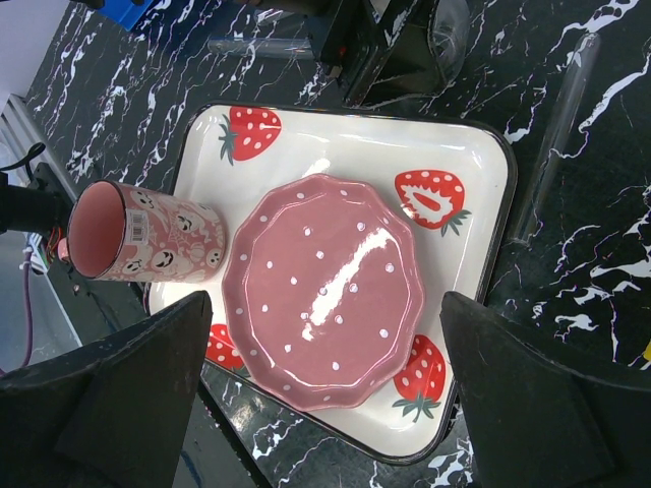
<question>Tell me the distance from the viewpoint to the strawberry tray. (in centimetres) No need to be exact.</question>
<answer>31 centimeters</answer>
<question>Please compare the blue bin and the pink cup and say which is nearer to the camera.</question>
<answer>the pink cup</answer>
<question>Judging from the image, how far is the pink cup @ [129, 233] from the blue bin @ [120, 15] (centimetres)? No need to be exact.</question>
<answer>39 centimeters</answer>
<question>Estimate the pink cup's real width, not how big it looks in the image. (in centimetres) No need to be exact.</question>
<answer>8 centimeters</answer>
